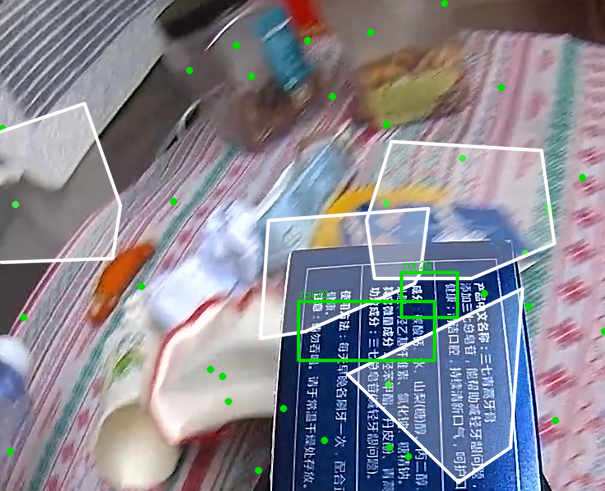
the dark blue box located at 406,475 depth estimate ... 8.7cm
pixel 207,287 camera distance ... 30.3cm
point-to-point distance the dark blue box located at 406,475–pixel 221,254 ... 23.0cm
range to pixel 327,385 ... 10.3cm
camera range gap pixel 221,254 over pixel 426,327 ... 20.0cm
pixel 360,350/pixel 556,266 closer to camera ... pixel 360,350
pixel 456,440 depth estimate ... 8.8cm
